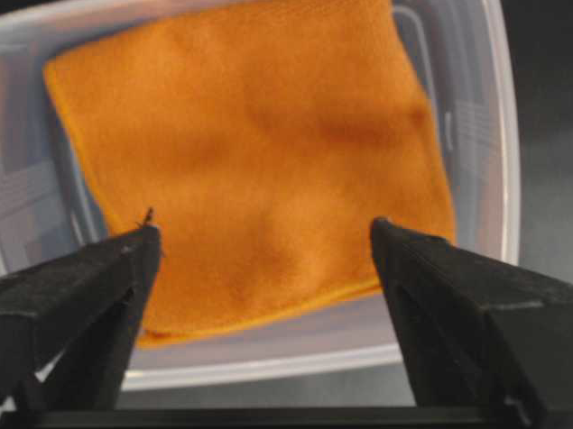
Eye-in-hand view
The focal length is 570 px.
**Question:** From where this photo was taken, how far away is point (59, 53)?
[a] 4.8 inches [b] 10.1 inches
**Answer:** b

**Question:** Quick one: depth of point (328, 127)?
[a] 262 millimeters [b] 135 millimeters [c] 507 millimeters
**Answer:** a

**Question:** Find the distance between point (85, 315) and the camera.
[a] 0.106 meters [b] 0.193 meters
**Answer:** a

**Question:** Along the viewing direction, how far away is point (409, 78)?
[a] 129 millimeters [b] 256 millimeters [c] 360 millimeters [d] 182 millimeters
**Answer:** b

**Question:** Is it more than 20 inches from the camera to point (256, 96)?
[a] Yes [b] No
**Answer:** b

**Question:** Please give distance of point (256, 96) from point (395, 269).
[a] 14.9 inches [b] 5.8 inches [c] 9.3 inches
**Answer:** b

